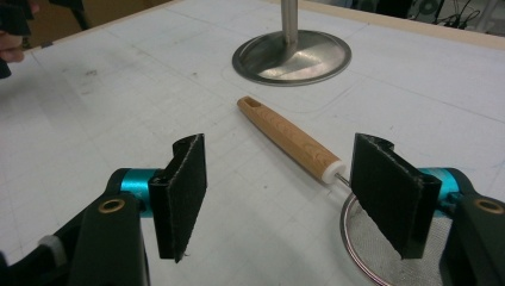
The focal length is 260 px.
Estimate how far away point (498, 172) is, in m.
0.174
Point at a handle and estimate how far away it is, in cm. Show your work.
Pixel: (309, 153)
Edges: (281, 148), (296, 128)
Span in the image = sqrt((296 - 281)^2 + (148 - 128)^2) = 25 px
Physical span: about 1.9 cm
Distance from the camera = focal length * physical span / span in the image = 260 * 1.9 / 25 = 19.8 cm
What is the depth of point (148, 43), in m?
0.412
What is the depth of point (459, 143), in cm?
19.6
